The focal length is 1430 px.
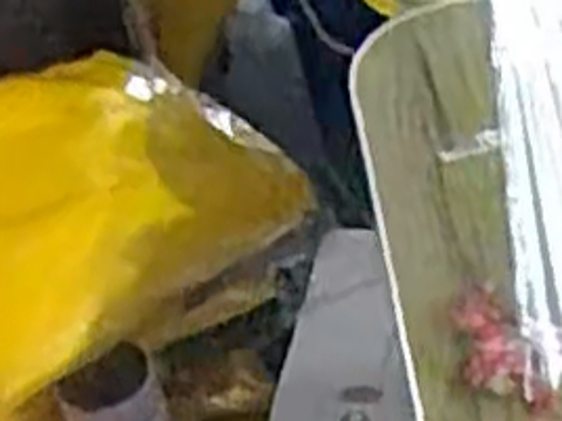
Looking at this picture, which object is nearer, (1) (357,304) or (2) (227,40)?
(1) (357,304)

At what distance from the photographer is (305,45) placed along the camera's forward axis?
1.200 metres

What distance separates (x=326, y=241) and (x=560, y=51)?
38.4cm

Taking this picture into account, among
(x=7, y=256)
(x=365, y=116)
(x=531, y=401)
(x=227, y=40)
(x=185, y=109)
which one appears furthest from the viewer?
(x=227, y=40)

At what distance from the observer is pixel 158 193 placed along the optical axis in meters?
0.922

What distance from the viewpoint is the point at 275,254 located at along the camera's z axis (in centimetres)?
96.6

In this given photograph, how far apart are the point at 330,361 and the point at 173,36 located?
1.282 feet

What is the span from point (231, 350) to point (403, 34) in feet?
1.252

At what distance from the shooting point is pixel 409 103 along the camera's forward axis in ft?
2.268

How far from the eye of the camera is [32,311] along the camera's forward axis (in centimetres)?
87.4

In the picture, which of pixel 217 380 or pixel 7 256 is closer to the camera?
pixel 7 256

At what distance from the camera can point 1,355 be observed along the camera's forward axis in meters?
0.879

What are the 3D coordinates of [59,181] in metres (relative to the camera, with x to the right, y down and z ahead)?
(-0.139, -0.018, 0.907)

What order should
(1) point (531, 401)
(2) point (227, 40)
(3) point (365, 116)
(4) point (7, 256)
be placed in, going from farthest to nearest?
1. (2) point (227, 40)
2. (4) point (7, 256)
3. (3) point (365, 116)
4. (1) point (531, 401)

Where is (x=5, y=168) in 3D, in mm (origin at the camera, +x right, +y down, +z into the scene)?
(-174, -27, 915)

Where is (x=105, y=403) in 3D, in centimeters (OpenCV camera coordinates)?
(-10.5, 11.6, 86.2)

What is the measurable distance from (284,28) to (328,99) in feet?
0.236

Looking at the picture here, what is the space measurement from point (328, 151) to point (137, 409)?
443 mm

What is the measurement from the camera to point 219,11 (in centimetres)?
122.4

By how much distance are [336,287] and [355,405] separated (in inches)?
4.98

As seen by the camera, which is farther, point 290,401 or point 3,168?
point 290,401

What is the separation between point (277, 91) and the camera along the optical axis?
1245 mm

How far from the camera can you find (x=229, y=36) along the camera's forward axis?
1.241m
